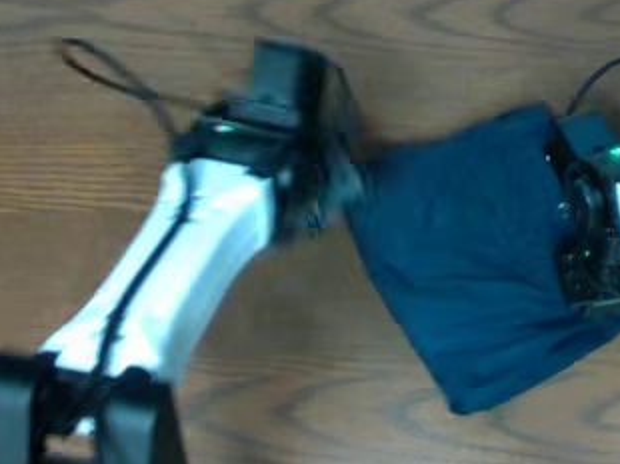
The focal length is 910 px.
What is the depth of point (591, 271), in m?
0.823
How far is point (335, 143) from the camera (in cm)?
78.1
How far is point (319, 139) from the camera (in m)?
0.783
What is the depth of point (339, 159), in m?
0.781
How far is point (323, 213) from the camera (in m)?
0.784
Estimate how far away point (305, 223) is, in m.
0.785
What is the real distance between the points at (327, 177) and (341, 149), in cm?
2.8
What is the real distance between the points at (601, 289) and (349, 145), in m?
0.262
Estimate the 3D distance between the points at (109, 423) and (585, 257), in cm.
49.6
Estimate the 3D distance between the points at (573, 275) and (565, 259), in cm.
1.8
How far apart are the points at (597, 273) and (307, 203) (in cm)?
26.6
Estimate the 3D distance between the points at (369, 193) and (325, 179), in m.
0.050
